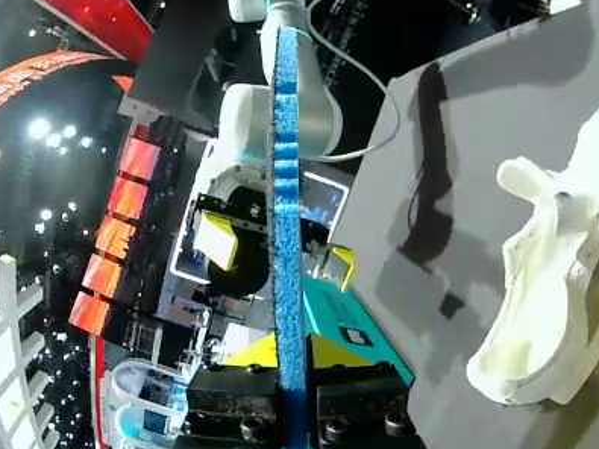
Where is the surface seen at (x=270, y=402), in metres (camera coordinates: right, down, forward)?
(-0.008, 0.047, 0.075)

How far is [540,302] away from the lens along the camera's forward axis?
0.191 meters

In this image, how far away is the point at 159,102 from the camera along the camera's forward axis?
226.2cm

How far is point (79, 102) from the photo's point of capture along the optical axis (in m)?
3.877

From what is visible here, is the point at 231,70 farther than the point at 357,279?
Yes

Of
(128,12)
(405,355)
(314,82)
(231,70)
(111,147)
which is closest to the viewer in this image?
(314,82)

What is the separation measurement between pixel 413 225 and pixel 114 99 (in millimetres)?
5698

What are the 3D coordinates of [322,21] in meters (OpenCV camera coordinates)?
(0.169, -1.632, 2.218)

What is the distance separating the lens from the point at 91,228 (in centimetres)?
526.8

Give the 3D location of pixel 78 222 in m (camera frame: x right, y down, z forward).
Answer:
(-4.155, -0.019, 4.983)

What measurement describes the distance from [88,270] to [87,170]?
1.915 m

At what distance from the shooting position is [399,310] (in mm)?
530

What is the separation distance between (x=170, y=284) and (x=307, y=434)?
6.184 metres

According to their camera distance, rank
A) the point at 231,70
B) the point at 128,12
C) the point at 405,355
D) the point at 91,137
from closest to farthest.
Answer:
1. the point at 405,355
2. the point at 231,70
3. the point at 128,12
4. the point at 91,137

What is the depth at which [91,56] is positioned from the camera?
3.571 meters

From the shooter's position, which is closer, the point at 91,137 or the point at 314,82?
the point at 314,82

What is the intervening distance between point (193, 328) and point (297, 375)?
644.6 centimetres

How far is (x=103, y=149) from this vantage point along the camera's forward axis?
16.188ft

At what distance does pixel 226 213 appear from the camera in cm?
27.9

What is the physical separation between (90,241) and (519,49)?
6.570 metres

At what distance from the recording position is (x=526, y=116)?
1.135 ft

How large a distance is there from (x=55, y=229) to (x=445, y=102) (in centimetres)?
602.0
